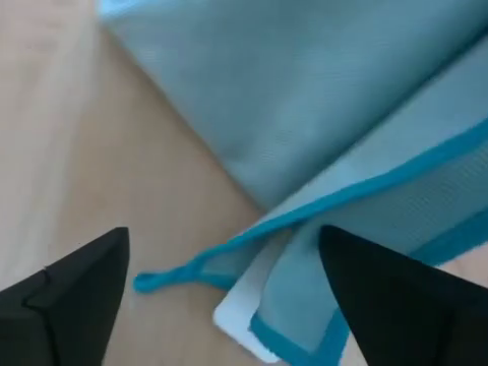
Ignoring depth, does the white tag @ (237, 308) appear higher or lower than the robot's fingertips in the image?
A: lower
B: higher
A
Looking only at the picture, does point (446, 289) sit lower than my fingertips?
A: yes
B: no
A
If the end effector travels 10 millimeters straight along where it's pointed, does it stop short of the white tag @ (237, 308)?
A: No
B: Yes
B
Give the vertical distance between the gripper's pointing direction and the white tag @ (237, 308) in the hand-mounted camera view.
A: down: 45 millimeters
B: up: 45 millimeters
A
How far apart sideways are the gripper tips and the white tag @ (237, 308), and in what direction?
right: 8 millimeters
